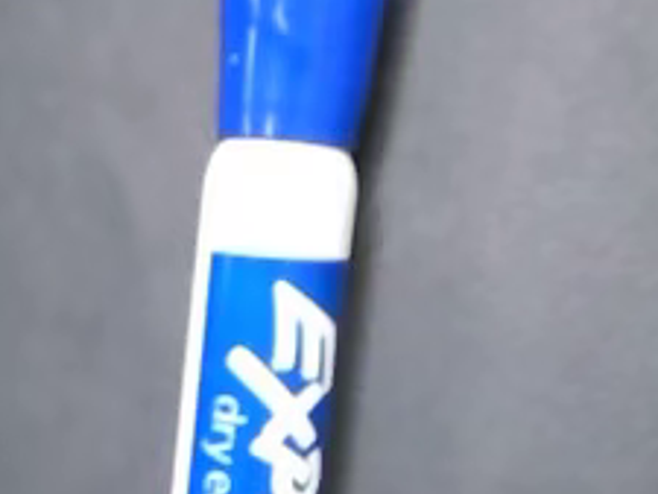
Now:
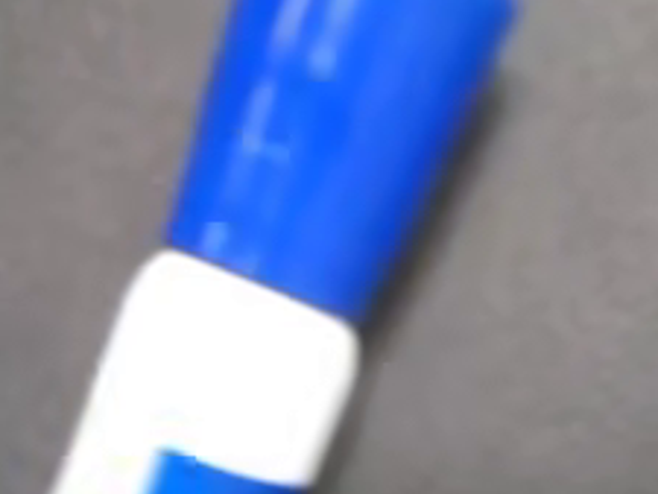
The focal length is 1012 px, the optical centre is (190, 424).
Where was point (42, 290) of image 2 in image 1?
[181, 210]
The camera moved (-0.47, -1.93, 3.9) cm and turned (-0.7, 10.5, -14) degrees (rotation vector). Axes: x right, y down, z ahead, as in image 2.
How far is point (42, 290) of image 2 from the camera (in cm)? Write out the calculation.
Match in image 1: (181, 210)
Lens distortion: small
With the camera's turn undone = (181, 210) rotated by (0.7, -10.5, 14) degrees = (50, 176)
Shift in y = 176 − 290 = -114 px
Pixels from centre = 176 − 424 = -248 px
Depth = (focal length × move down − pixels from centre × move ahead) ÷ shift = (1012 × (-1.93) − (-248) × 3.9) ÷ (-114) = (-1953.16 − (-967.2)) ÷ (-114) = -985.96 ÷ (-114) = 8.6 cm
